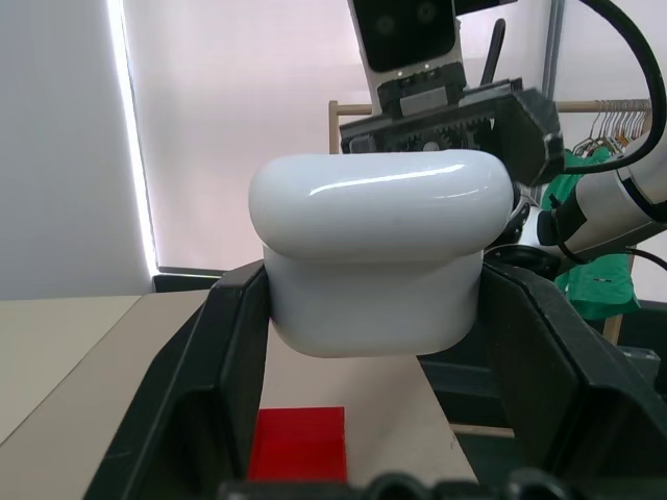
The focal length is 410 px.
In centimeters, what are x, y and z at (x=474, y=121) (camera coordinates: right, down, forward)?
(5.3, -4.9, 15.4)

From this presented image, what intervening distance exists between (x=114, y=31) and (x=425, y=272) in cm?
130.9

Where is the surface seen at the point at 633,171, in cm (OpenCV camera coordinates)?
(21.0, -5.7, 28.5)

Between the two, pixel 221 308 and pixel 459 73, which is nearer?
pixel 221 308

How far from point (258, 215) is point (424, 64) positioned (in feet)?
0.397

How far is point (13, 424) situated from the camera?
1.318 ft

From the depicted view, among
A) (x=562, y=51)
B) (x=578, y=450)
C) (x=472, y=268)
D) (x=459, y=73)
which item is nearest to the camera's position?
(x=578, y=450)

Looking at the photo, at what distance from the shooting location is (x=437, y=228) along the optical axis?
0.077 m

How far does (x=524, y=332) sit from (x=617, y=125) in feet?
3.815

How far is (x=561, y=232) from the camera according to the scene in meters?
0.341

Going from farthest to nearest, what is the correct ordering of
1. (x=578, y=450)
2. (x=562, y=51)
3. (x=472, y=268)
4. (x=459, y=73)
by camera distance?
(x=562, y=51) > (x=459, y=73) > (x=472, y=268) > (x=578, y=450)

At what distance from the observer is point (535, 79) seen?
3.546ft

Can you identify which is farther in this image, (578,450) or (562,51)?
(562,51)

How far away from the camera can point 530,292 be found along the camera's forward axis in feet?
0.251

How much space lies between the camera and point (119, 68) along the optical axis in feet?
3.643

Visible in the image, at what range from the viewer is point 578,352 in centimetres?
6.2

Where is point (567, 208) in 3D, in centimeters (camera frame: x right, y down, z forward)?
(19.2, -3.6, 33.7)

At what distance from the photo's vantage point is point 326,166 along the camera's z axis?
0.260 feet

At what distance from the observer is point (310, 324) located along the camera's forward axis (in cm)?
9.4

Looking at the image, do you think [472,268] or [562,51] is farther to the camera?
[562,51]

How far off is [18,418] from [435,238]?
19.89 inches

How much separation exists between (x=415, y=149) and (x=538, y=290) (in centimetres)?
9.6
